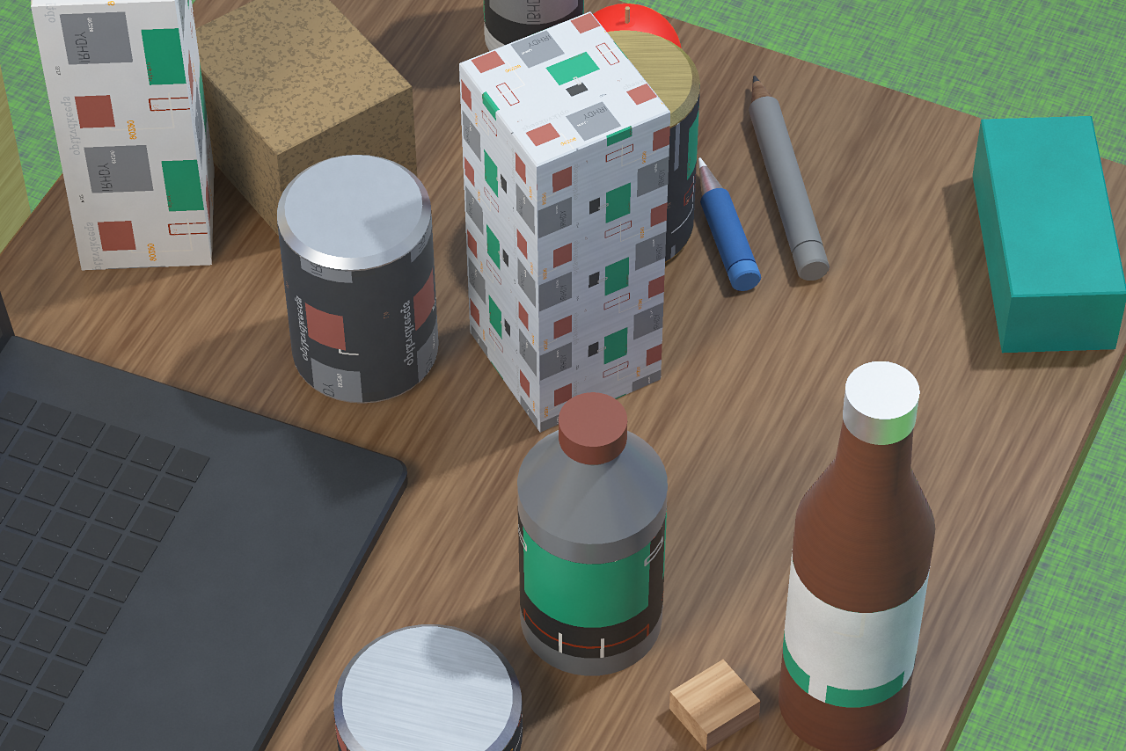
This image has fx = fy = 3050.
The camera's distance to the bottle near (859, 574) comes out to 1.3 meters.
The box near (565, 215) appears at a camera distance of 1.4 meters.
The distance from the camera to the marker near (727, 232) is 1.6 meters.
